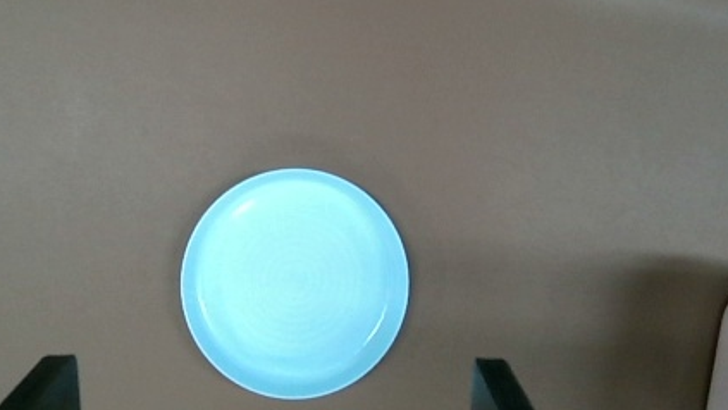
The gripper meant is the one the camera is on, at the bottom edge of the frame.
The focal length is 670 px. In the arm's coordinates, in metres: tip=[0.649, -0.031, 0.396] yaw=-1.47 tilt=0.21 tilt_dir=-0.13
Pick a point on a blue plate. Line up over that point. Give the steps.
Blue plate: pixel (295, 266)
Going straight down, the gripper lands at: (284, 275)
Offset right in the picture ≈ 0.009 m
Offset up in the picture ≈ 0.007 m
Picture right, in the arm's axes = (cos(yaw), sin(yaw)) = (cos(-1.47), sin(-1.47)) = (0.101, -0.995)
Picture up, in the arm's axes = (-sin(yaw), cos(yaw)) = (0.995, 0.101)
Move = offset right × picture right + offset up × picture up = 0.009 × (0.101, -0.995) + 0.007 × (0.995, 0.101) = (0.008, -0.008) m
New position = tip + move = (0.649, -0.031) + (0.008, -0.008) = (0.657, -0.039) m
Distance to move = √(0.008² + (-0.008)²) = 0.011 m
Lined up already (within 0.02 m)? 0.011 < 0.02, so yes
